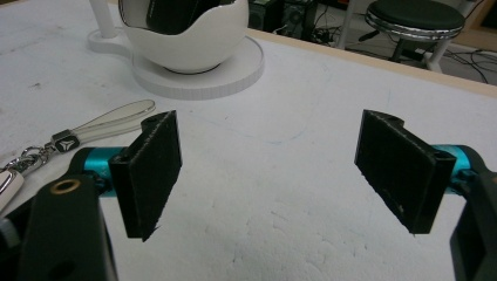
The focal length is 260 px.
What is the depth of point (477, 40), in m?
1.918
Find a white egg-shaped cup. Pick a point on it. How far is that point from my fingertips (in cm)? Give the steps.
Where the fingertips would meet: at (268, 155), depth ≈ 11.2 cm
White egg-shaped cup: at (190, 52), depth ≈ 24.7 cm
Ahead = object depth - fingertip depth = 24.7 - 11.2 = 13.5 cm
Right of the fingertips ≈ -6.5 cm
Down from the fingertips ≈ -9.2 cm
Distance = √(ahead² + right² + down²) = √(13.5² + (-6.5)² + (-9.2)²) = 17.6 cm
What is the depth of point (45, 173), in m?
0.201
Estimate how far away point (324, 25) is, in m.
2.073
